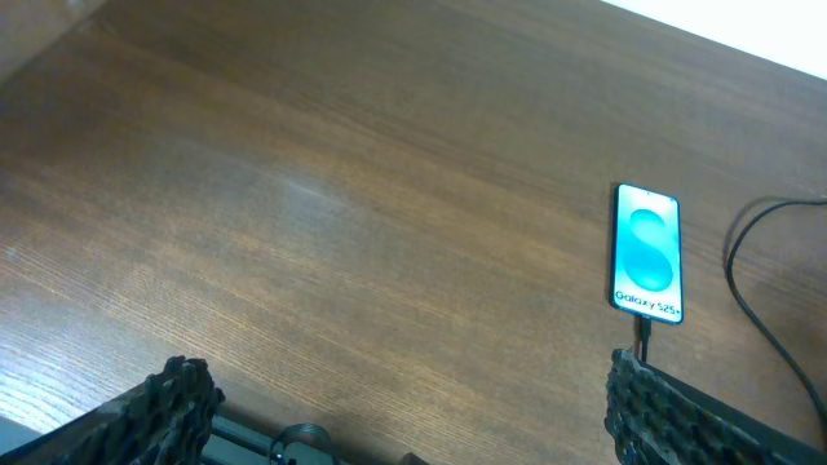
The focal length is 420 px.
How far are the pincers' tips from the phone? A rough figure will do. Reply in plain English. About 43 cm straight-line.
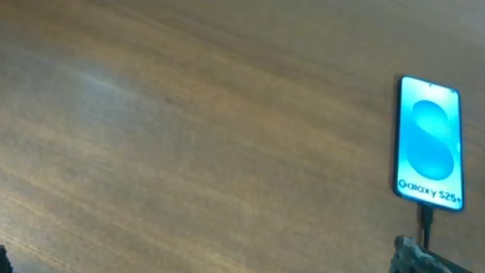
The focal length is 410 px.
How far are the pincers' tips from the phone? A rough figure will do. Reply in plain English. About 43 cm straight-line.
